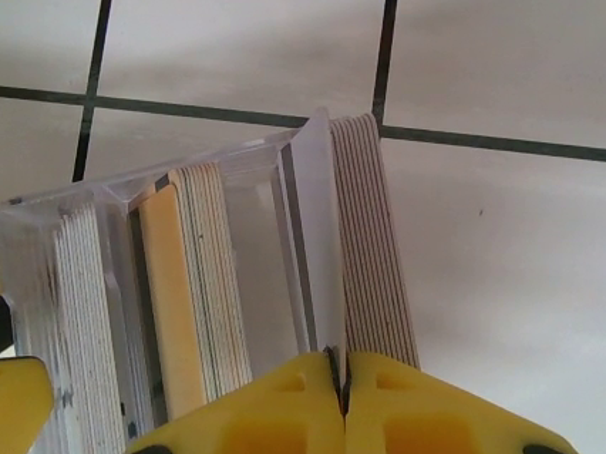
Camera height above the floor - 7.1 inches.
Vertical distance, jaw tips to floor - 3.3 inches.
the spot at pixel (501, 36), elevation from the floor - 0.0 inches.
